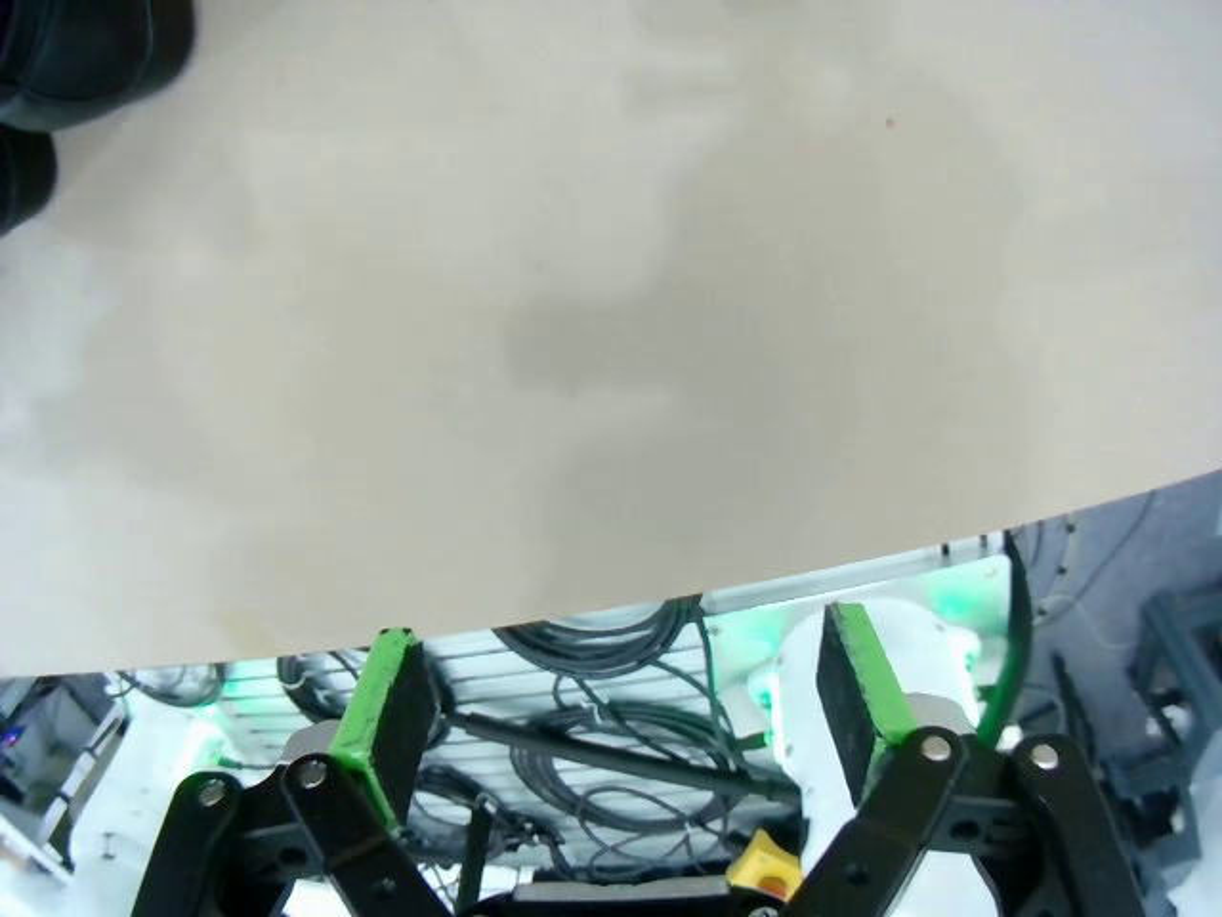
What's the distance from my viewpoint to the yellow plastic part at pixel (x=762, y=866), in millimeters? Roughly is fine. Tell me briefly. 621 millimetres, roughly.
